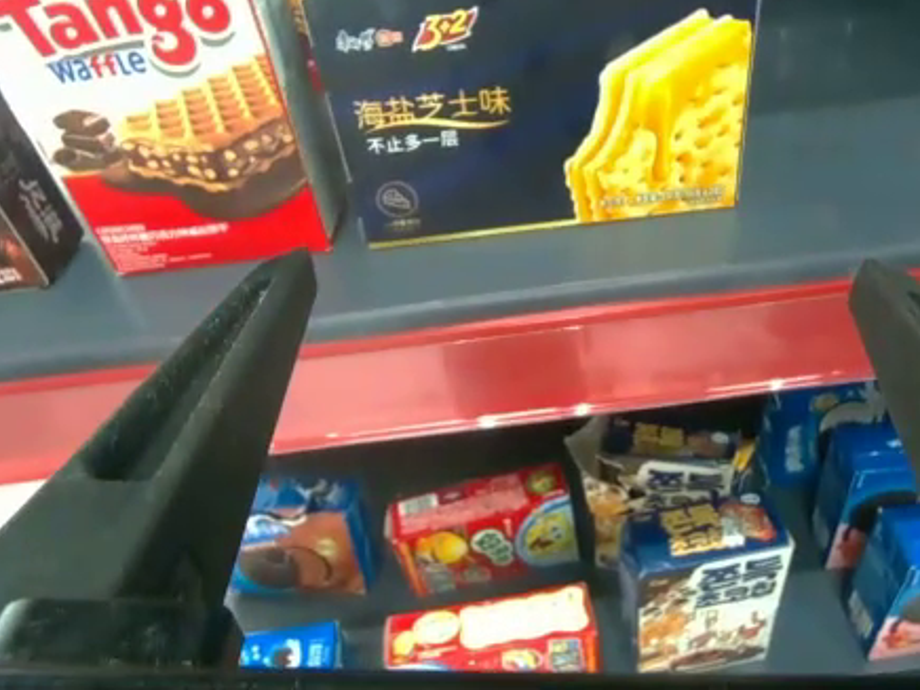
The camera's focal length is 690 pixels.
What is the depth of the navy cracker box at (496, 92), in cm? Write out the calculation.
Real span ≈ 15.8 cm
Endpoints: (330, 111), (752, 65)
Apparent span = √((752 − 330)² + (111 − 65)²) = 424 px
Distance = focal length × real span ÷ apparent span = 690 × 15.8 ÷ 424 = 25.7 cm
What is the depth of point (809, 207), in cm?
28.2
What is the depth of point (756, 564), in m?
0.454
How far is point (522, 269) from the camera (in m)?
0.268
